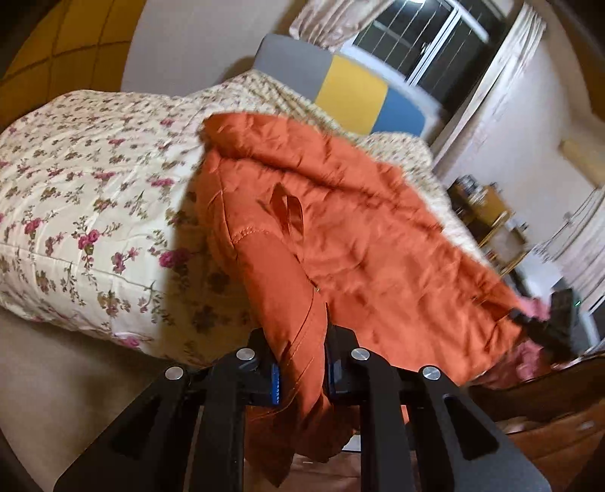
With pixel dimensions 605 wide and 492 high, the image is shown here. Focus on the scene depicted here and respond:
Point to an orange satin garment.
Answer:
(340, 235)

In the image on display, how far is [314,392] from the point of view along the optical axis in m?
0.07

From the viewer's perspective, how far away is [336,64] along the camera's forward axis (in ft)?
3.03

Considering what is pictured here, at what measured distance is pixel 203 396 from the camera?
64 mm

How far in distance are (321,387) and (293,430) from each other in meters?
0.02

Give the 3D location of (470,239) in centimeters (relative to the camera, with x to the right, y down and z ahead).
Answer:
(70.9, -6.0, 79.6)

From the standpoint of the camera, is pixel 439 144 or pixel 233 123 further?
pixel 439 144

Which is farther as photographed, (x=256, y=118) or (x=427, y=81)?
(x=427, y=81)

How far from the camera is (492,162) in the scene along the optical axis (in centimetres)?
163.7

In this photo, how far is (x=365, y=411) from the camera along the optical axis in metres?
0.06

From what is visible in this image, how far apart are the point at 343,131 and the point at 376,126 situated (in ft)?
0.86

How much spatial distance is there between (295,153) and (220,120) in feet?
0.50

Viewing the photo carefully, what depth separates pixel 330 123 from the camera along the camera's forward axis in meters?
1.05

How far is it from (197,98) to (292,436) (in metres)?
0.97

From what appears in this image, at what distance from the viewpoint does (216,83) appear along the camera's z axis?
112.2 centimetres

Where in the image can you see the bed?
(87, 212)

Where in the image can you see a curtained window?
[427, 42]

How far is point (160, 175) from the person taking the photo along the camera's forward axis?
26.0 cm

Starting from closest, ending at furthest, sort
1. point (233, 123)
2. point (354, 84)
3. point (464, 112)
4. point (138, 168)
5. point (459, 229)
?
1. point (138, 168)
2. point (233, 123)
3. point (459, 229)
4. point (354, 84)
5. point (464, 112)

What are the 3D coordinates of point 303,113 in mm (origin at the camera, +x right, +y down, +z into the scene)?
(3, -703, 1020)
